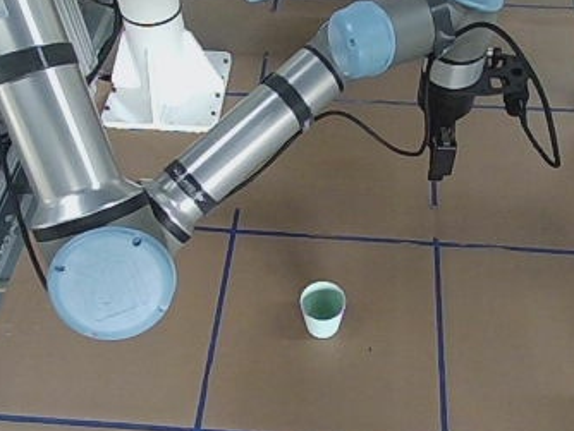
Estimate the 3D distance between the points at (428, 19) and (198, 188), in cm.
32.7
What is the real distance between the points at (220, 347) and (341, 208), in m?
0.379
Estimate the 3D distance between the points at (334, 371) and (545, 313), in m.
0.403
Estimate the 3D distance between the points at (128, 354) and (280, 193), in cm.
44.5
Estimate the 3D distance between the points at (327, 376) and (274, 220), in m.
0.351
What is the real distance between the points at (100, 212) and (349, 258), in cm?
68.0
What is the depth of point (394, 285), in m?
1.185
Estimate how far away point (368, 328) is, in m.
1.130
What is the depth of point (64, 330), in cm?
112.5
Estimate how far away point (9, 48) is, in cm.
56.5
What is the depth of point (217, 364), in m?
1.090
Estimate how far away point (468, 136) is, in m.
1.406
